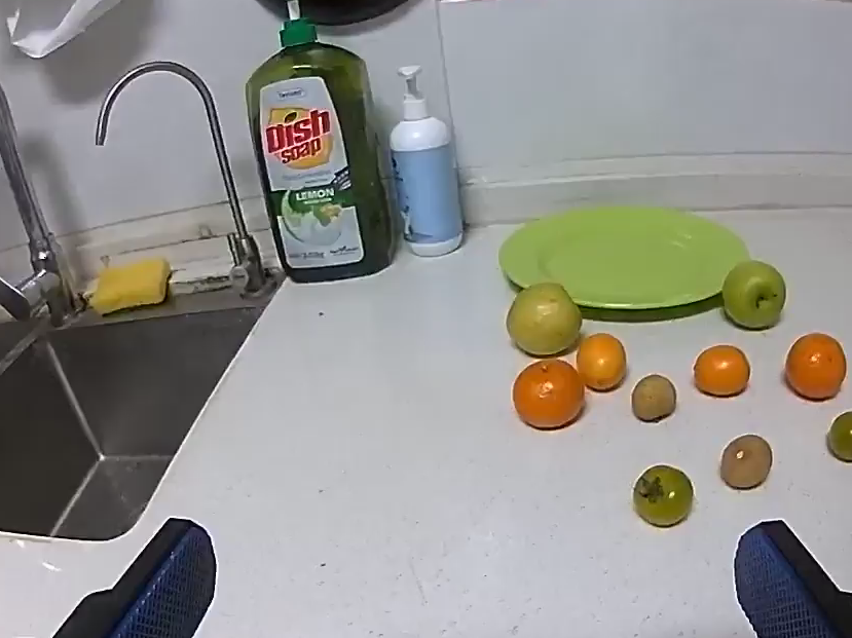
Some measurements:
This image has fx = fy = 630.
Suppose the robot picks up the green apple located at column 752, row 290, then the green fruit located at column 542, row 322. Which way does its hand move between the picks, left or right?
=> Left
If this photo were mirrored horizontally, which would appear on the right, the green fruit located at column 542, row 322 or the green apple?
=> The green fruit
If you had to point to where the green plate located at column 610, row 257 is, would you point right or left of centre?
=> Right
